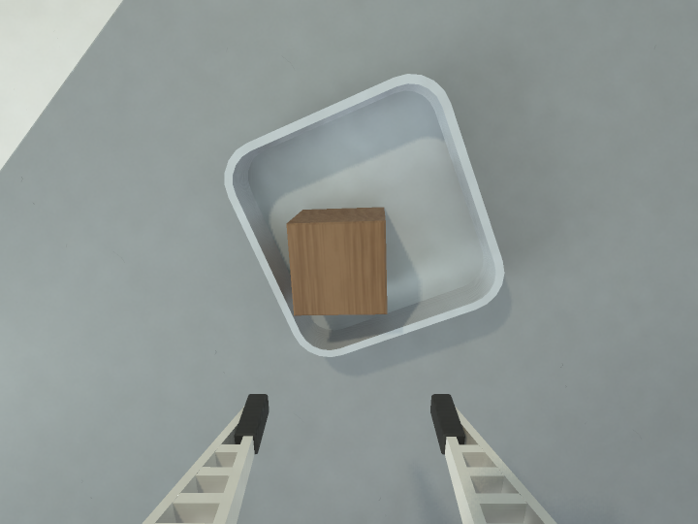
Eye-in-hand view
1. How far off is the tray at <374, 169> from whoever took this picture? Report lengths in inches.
10 in
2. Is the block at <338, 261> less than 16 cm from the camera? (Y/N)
N
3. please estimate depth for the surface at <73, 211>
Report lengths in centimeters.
28 cm
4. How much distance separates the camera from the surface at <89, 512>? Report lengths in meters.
0.35 m
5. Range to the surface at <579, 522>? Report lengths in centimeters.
32 cm
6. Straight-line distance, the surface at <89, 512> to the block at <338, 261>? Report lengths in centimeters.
33 cm
